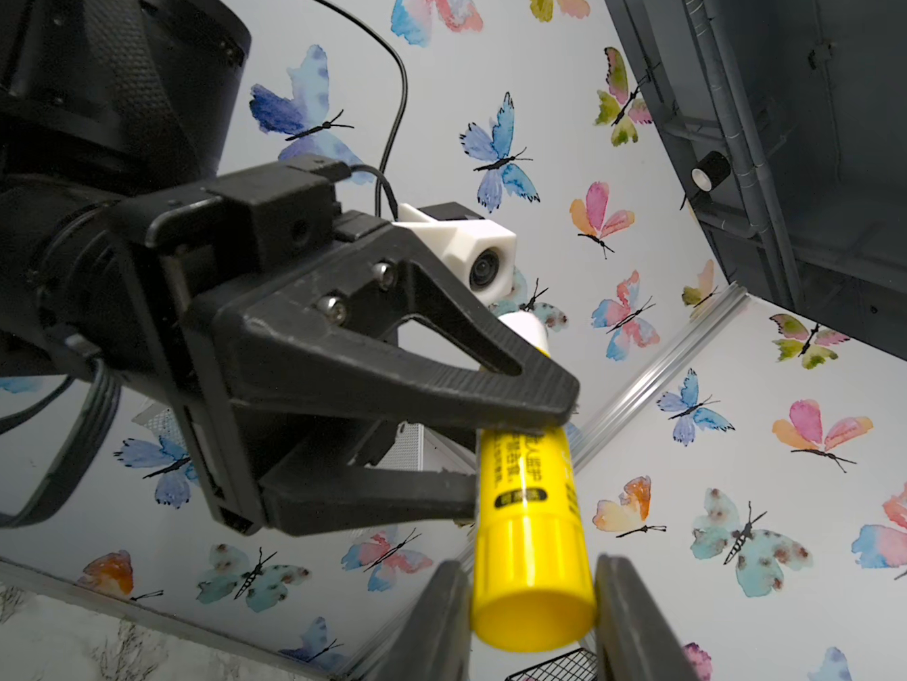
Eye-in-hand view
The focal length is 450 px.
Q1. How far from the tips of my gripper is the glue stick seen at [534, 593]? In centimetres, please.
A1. 2.0 centimetres

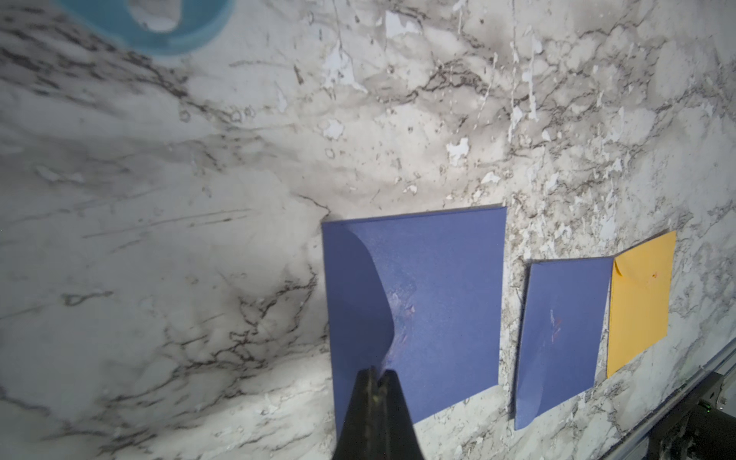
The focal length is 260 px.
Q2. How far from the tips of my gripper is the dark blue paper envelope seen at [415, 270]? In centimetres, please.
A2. 5.4 centimetres

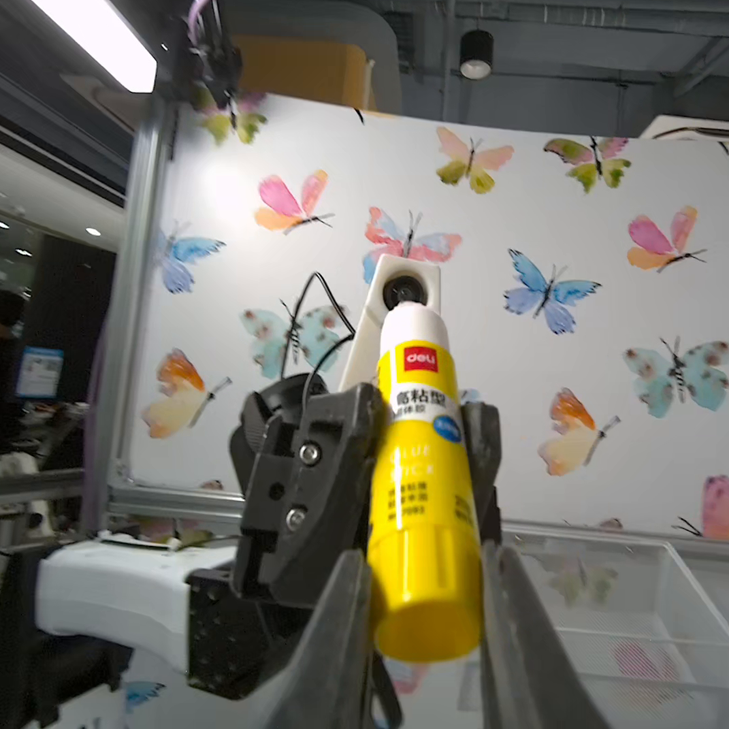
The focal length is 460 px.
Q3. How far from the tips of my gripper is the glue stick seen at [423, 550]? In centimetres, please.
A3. 1.2 centimetres

